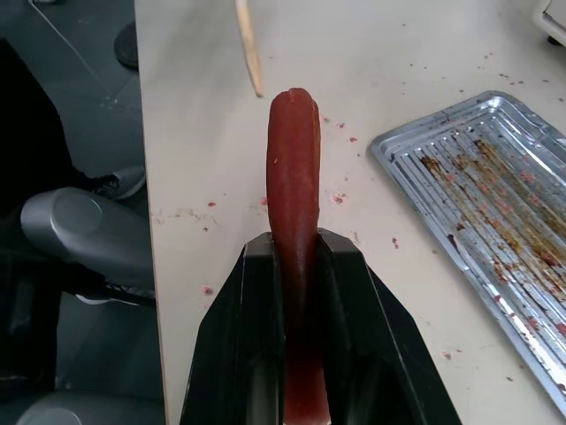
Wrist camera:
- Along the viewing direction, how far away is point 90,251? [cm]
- Approximately 42.1 cm
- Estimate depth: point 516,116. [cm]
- Approximately 29.5 cm
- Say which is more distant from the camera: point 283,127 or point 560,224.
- Point 560,224
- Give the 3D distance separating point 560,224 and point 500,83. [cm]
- Approximately 15.5 cm
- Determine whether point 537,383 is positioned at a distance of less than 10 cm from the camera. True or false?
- False
